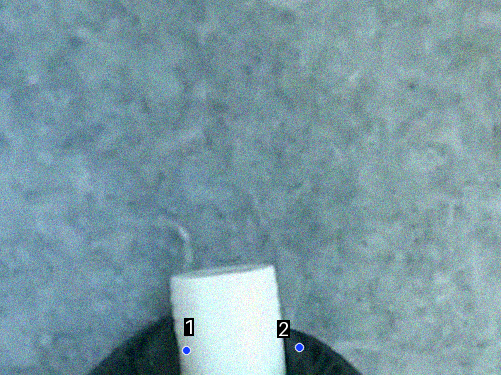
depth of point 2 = 12 cm.
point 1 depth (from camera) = 12 cm.
